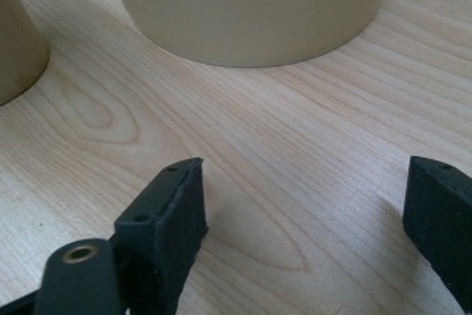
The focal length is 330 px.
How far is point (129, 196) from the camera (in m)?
0.110
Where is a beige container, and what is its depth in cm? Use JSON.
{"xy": [230, 20], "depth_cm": 12.0}
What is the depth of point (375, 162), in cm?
11.7
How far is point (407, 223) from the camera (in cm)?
9.8
